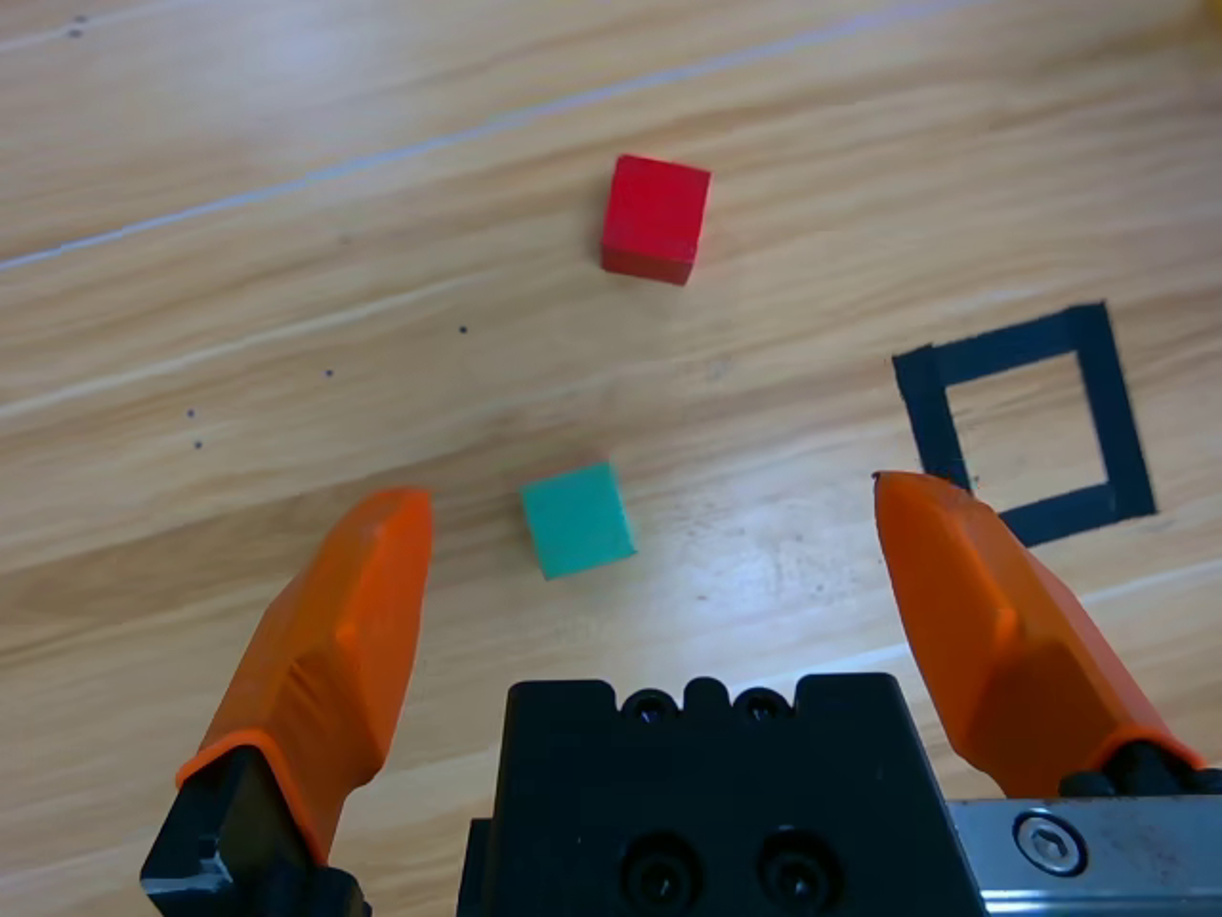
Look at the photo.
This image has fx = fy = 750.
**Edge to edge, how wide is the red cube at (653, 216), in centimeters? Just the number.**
4.1

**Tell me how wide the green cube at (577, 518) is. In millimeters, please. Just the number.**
40

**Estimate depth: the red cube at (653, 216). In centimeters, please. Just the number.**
30.9

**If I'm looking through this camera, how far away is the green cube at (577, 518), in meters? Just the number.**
0.311

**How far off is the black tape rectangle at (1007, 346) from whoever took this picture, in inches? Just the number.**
13.6

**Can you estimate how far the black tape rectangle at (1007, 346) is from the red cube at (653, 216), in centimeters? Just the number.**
17.7

